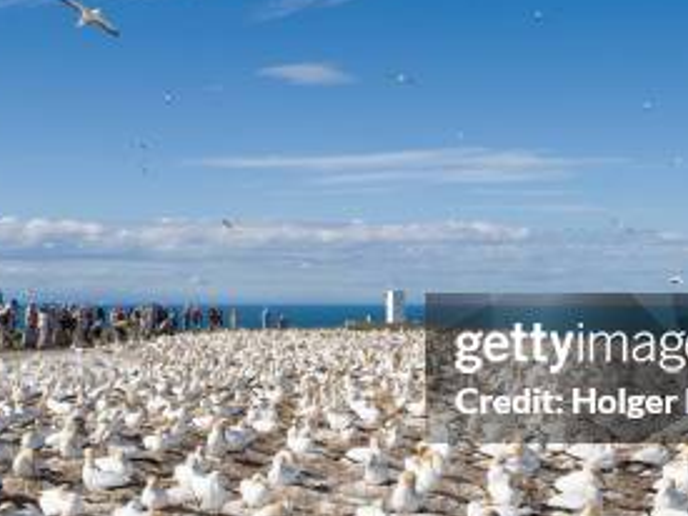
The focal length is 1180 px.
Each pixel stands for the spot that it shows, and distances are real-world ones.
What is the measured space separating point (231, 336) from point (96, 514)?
35770mm

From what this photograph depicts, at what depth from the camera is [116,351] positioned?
1645 inches

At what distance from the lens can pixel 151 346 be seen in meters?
42.7

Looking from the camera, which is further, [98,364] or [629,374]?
[98,364]

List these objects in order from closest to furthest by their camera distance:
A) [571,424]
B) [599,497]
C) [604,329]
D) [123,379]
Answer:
1. [599,497]
2. [571,424]
3. [604,329]
4. [123,379]

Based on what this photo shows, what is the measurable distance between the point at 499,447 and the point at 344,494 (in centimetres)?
323

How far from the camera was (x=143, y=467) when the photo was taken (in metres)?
16.7

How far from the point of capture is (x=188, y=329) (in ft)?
194

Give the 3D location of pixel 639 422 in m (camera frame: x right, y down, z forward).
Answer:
(4.98, 2.76, 20.38)

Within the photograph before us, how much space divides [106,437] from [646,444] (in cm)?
800

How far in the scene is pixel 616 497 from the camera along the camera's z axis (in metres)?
15.3

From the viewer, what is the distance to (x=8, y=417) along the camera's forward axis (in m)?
19.2

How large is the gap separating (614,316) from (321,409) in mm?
6802

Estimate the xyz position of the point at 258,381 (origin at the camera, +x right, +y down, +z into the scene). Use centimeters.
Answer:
(-193, 279, 2676)

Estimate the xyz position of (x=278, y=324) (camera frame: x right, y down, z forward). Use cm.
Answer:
(-348, 351, 6279)

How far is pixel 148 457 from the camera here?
17084 mm

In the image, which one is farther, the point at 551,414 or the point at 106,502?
the point at 551,414

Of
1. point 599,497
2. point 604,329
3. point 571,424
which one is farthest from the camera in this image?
point 604,329

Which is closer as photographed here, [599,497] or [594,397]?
[599,497]

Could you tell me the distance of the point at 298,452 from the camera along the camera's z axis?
16.2m

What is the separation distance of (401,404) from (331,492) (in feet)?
21.7

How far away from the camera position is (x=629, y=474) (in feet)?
55.0

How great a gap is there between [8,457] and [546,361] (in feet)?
36.8
